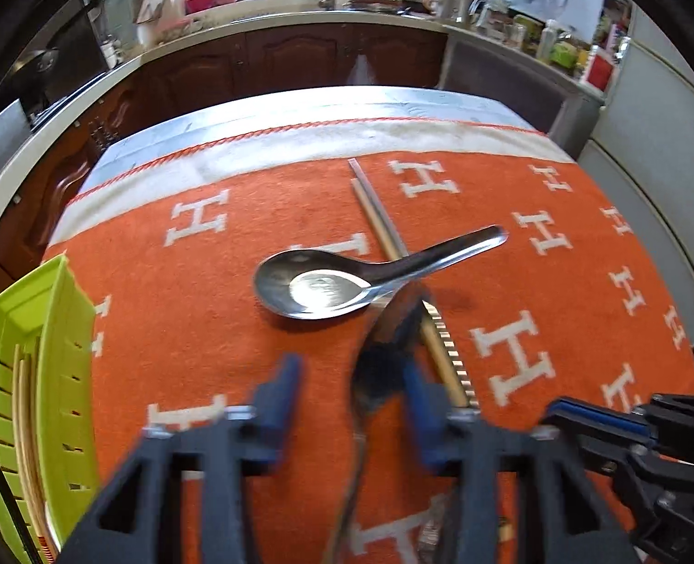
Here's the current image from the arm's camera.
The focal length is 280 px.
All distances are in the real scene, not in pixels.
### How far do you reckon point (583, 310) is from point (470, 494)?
I get 17.5 centimeters.

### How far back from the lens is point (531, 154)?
Estimated at 26.5 centimeters.

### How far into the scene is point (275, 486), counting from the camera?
The camera is 9.4 centimeters from point (275, 486).

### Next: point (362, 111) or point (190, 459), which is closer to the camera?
Point (190, 459) is the nearer one.

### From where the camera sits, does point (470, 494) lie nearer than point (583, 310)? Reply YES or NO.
YES

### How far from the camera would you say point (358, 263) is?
15.0 centimeters from the camera.

